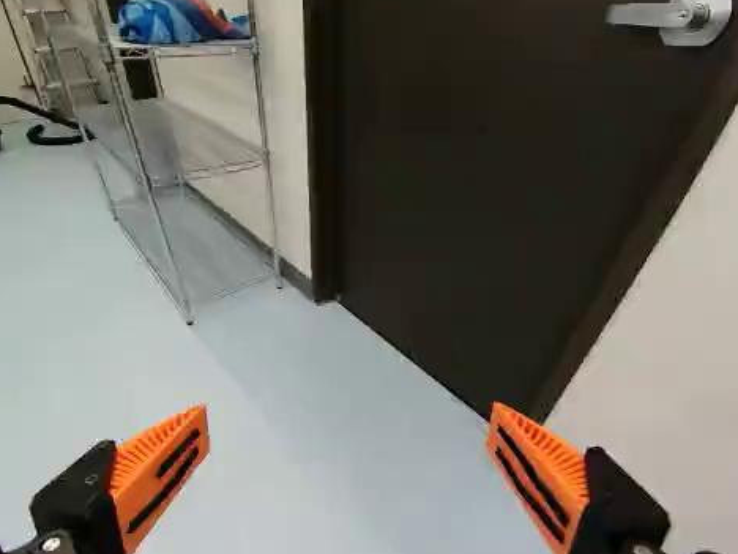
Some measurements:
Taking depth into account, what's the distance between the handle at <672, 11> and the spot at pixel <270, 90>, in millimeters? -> My estimate is 924 mm.
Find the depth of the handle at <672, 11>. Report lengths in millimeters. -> 529 mm or so.
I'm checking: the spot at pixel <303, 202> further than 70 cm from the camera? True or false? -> True
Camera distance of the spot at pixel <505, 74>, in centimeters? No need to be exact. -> 74 cm.
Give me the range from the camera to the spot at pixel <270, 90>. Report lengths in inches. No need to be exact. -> The spot at pixel <270, 90> sits about 45 in away.
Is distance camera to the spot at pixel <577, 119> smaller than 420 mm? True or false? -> False
